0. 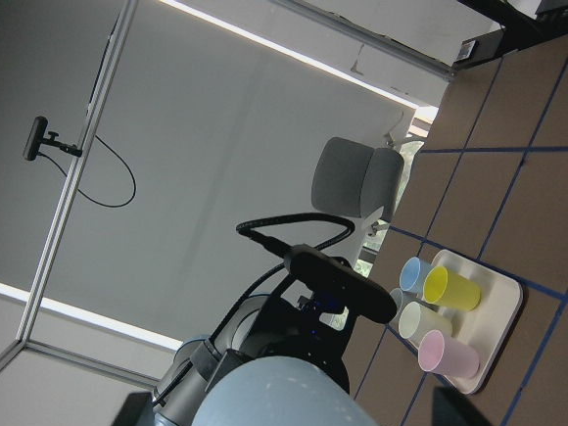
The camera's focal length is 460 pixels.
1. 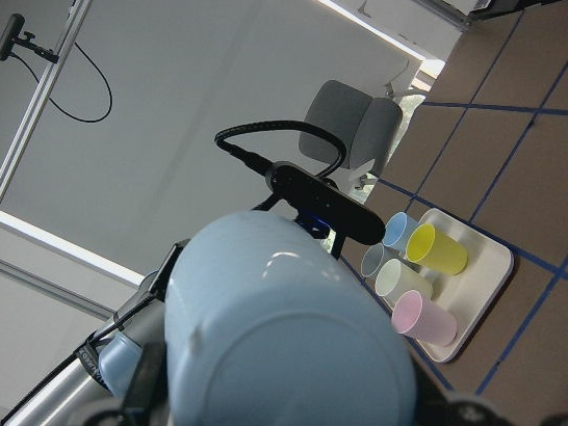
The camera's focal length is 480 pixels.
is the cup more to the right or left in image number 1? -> right
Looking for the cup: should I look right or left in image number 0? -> right
